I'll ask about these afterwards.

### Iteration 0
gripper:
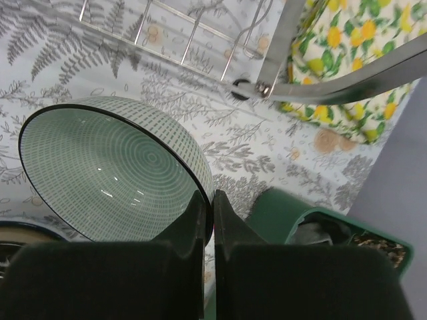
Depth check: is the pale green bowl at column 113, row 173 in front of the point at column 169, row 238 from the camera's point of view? No
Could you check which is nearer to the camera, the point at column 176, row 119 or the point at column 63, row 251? The point at column 63, row 251
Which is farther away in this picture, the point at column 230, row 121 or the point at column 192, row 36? The point at column 230, row 121

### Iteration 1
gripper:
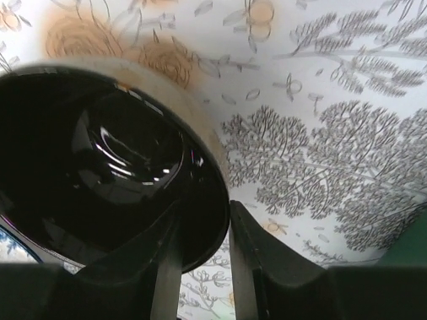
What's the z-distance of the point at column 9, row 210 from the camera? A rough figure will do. 149 mm
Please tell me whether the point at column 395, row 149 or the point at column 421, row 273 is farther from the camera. The point at column 395, row 149
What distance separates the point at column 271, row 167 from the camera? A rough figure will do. 185 mm
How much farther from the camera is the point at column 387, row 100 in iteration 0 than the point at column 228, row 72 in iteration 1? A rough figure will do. 173 mm
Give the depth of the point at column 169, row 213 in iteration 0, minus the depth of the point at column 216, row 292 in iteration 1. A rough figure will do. -96 mm
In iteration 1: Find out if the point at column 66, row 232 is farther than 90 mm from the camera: Yes
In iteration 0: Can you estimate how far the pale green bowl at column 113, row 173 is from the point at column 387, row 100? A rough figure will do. 338 mm
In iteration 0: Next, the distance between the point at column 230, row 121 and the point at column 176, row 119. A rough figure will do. 63 mm
